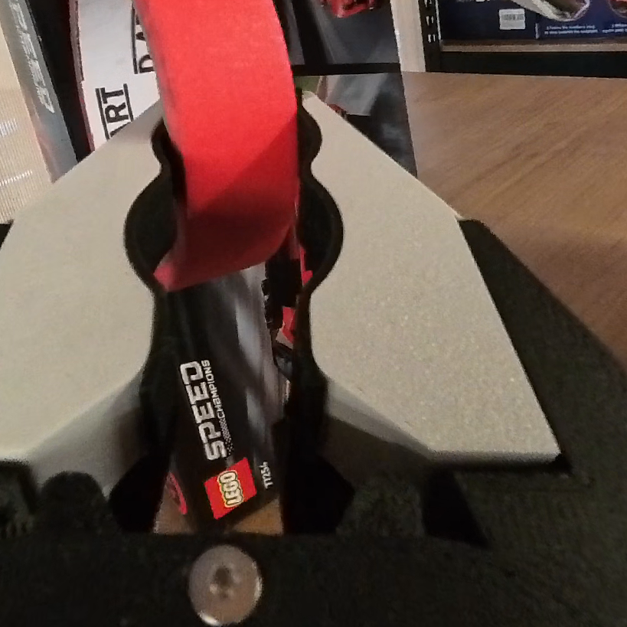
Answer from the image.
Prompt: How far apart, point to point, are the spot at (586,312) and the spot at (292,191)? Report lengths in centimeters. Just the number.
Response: 28.2

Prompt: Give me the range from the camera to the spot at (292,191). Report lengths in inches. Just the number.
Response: 4.9

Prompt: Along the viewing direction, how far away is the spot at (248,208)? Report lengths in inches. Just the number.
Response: 4.8

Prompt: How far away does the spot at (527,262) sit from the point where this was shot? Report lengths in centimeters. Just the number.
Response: 41.0

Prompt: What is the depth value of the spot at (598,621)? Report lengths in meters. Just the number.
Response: 0.059

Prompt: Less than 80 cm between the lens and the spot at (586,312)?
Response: Yes.

